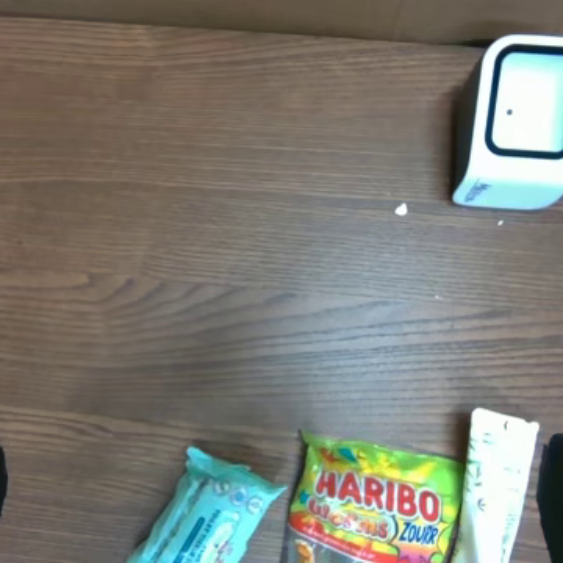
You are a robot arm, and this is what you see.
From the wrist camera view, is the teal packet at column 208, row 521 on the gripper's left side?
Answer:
yes
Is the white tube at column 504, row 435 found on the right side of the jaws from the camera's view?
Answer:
yes
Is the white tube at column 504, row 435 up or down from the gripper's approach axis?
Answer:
down
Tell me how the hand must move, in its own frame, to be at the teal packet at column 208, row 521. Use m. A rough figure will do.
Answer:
left: 0.04 m / down: 0.26 m / forward: 0.20 m
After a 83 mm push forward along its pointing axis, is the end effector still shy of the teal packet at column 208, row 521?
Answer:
yes
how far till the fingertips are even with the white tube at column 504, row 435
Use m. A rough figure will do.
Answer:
0.24 m
